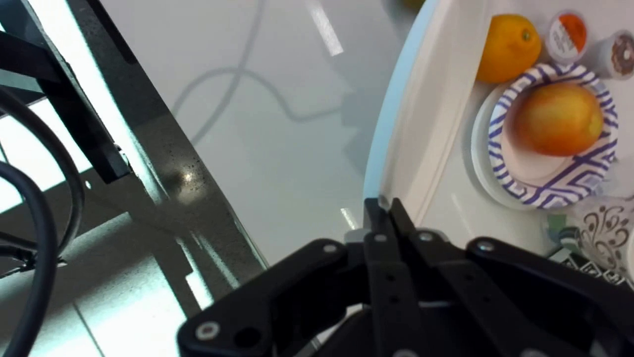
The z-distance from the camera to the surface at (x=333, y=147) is 35 cm.
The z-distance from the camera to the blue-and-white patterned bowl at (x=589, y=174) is 37 cm.
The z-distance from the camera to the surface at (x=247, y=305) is 9 cm.
